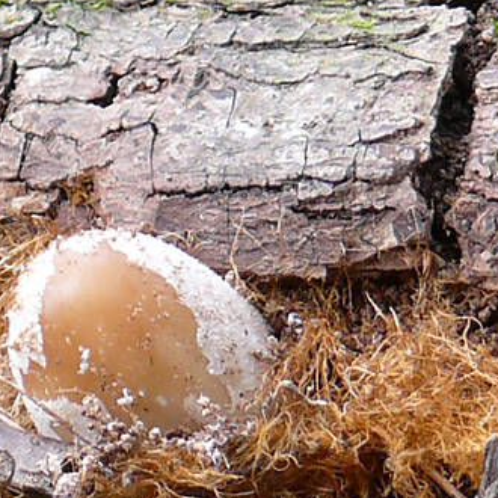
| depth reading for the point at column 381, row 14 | 14.5 centimeters |
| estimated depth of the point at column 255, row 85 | 14.4 centimeters |
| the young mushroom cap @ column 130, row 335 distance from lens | 13.3 centimeters |
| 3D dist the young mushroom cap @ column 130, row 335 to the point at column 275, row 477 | 1.5 centimeters |
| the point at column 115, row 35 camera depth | 14.8 centimeters |
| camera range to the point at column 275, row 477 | 13.3 centimeters |
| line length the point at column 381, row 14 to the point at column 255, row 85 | 1.2 centimeters |
